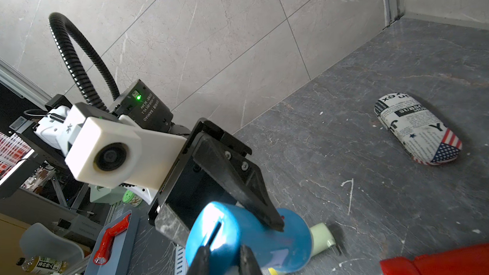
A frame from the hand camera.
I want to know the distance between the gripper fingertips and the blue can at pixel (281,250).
Around 0.045 m to the blue can at pixel (281,250).
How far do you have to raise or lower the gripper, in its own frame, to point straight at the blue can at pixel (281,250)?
The up/down move of the end effector in its own frame that lines it up with the blue can at pixel (281,250) is 0.023 m down.
